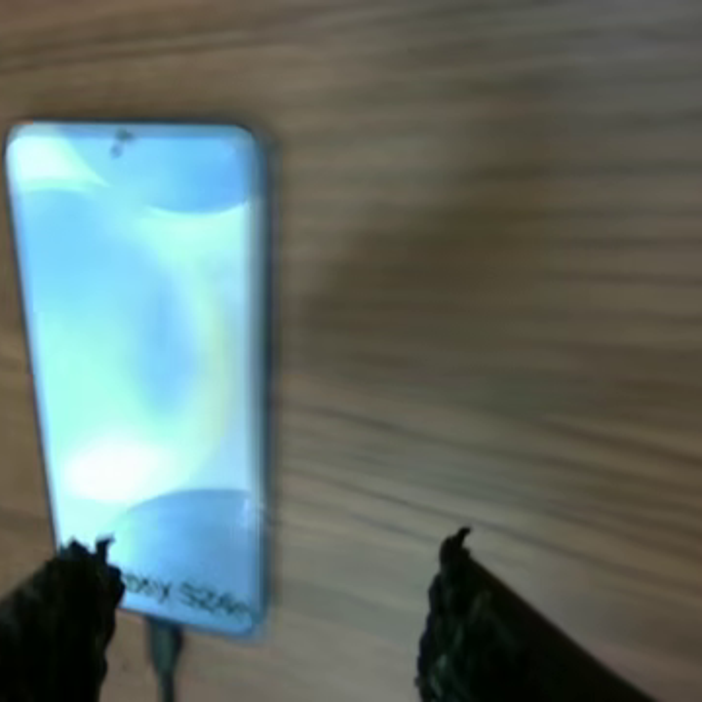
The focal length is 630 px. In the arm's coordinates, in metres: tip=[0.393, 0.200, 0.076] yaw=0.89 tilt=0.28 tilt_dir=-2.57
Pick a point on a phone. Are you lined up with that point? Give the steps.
Phone: at (137, 194)
Where the gripper would land: (360, 379)
Error right in the picture ≈ -0.057 m
Error up in the picture ≈ 0.048 m
Picture right, in the arm's axes = (cos(yaw), sin(yaw)) = (cos(0.89), sin(0.89)) = (0.629, 0.777)
Picture up, in the arm's axes = (-sin(yaw), cos(yaw)) = (-0.777, 0.629)
Move = error right * picture right + error up * picture up = -0.057 * (0.629, 0.777) + 0.048 * (-0.777, 0.629) = (-0.073, -0.014) m
New position = tip + move = (0.393, 0.200) + (-0.073, -0.014) = (0.320, 0.186) m
Length of the move = sqrt((-0.073)^2 + (-0.014)^2) = 0.074 m
Lined up (within 0.02 m)? 0.074 >= 0.02, so no
